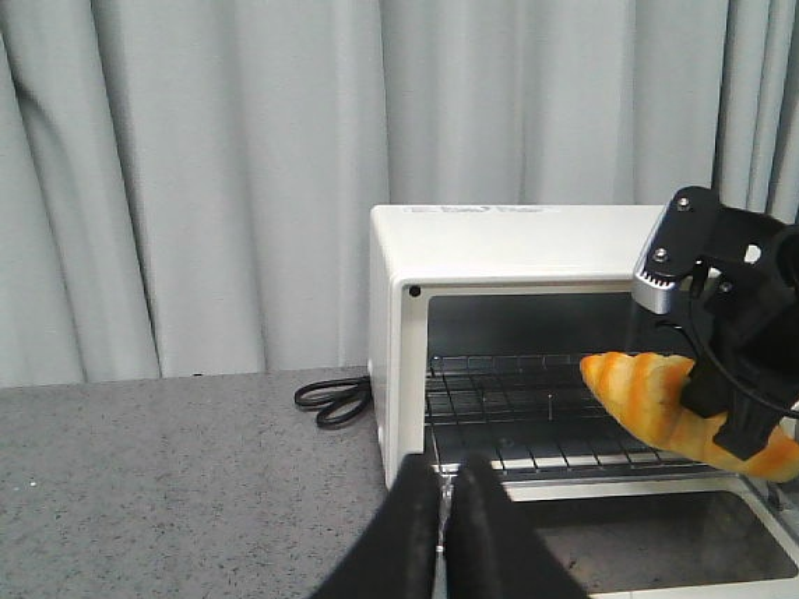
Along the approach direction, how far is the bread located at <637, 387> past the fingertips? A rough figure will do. around 32 centimeters
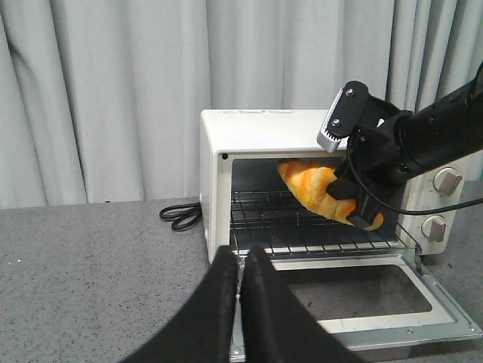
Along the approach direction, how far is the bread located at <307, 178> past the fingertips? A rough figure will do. around 33 centimeters
